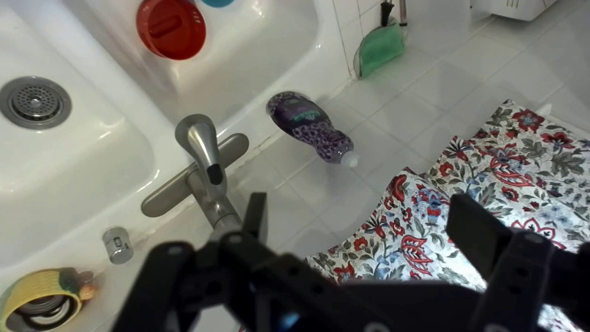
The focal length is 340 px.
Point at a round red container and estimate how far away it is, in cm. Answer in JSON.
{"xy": [173, 46], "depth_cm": 71.3}
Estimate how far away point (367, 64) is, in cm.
79.1
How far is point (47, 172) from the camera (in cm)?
74.2
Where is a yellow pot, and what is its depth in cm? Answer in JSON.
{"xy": [41, 283], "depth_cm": 61.9}
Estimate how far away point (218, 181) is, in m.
0.48
